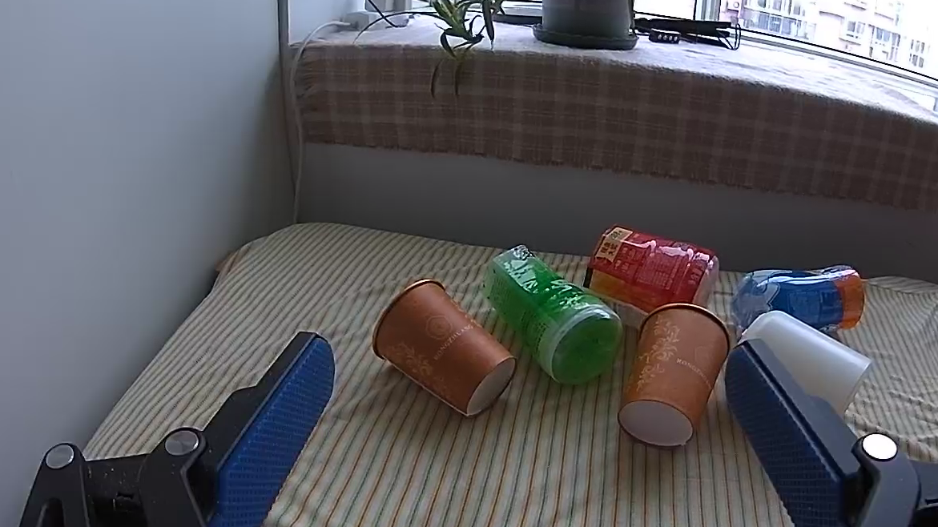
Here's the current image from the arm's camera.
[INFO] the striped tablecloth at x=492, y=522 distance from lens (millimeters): 237
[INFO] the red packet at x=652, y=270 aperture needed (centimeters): 9.9
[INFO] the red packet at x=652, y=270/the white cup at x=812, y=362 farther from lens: red packet
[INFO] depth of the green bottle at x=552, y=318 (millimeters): 330
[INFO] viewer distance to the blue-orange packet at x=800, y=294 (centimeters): 36.0
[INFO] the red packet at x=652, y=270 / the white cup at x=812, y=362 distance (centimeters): 14.1
